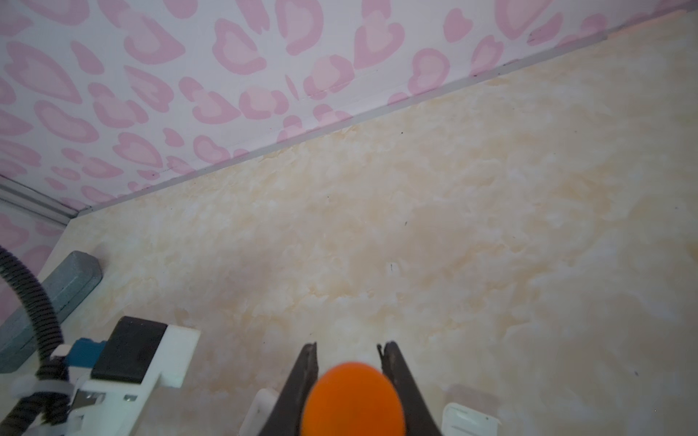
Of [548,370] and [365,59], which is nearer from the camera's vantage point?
[548,370]

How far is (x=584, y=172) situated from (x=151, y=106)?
0.55 meters

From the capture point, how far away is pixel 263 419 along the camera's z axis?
217 mm

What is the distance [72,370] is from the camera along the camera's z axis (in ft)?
0.45

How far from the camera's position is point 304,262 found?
0.915 feet

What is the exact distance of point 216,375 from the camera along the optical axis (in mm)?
250

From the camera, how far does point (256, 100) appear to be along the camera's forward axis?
1.210 feet

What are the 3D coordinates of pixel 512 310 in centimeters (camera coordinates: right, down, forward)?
(13.3, 6.9, 19.6)

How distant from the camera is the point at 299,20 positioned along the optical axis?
11.52 inches

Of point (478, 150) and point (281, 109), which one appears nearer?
point (478, 150)

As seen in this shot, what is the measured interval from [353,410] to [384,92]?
1.261 ft

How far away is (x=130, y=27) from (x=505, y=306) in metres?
0.48

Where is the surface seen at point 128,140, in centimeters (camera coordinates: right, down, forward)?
(-36.7, -12.4, 41.1)

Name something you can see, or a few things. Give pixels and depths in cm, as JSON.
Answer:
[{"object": "orange-handled screwdriver", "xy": [353, 400], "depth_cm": 6.3}]

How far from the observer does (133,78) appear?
335 millimetres

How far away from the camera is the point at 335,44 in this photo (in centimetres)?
31.5

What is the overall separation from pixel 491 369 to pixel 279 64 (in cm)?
39.0

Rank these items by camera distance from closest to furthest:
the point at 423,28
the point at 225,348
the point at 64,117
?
the point at 225,348 → the point at 423,28 → the point at 64,117
